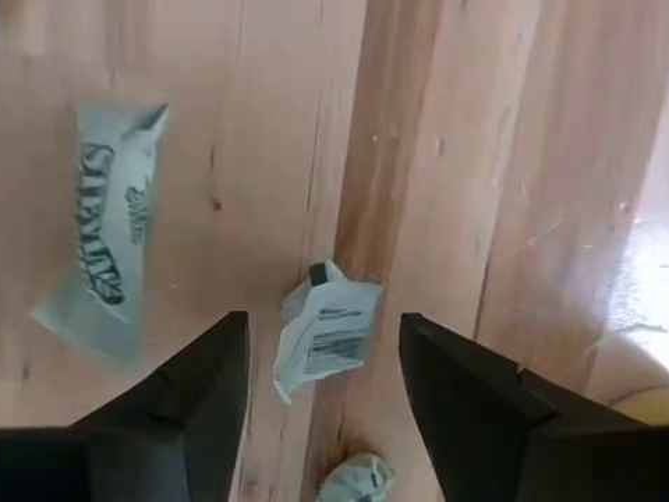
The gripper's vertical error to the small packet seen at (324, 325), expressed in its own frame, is 0.4 cm up.
